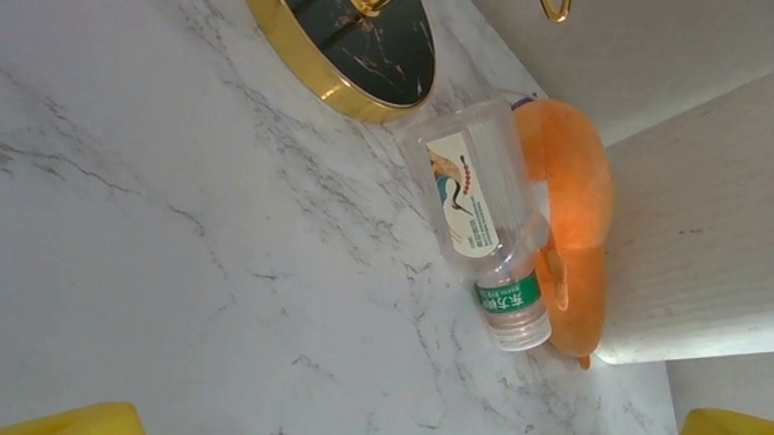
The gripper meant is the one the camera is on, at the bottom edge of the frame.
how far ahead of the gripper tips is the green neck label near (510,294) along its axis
About 223 millimetres along the axis.
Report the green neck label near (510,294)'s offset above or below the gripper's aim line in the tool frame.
Go 111 millimetres down.
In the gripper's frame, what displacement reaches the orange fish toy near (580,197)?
Shift 115 millimetres right, 64 millimetres down and 275 millimetres forward.
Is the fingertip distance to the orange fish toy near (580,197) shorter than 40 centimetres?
yes
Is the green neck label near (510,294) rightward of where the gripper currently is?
yes
